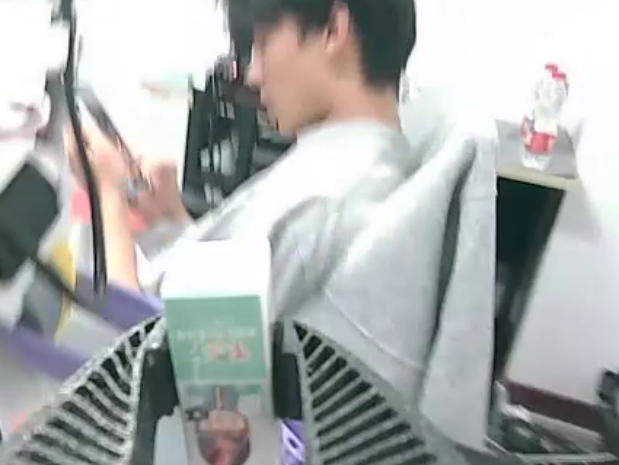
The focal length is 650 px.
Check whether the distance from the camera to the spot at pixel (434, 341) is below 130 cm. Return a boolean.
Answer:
True
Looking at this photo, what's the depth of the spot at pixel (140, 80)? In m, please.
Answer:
~2.391 m.
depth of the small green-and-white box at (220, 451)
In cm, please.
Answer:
~13.2 cm.
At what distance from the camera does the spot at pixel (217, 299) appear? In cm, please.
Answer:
~11.7 cm.
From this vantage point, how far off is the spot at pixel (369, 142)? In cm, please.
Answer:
~70.3 cm.
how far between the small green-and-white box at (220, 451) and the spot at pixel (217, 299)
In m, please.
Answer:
~0.035 m.
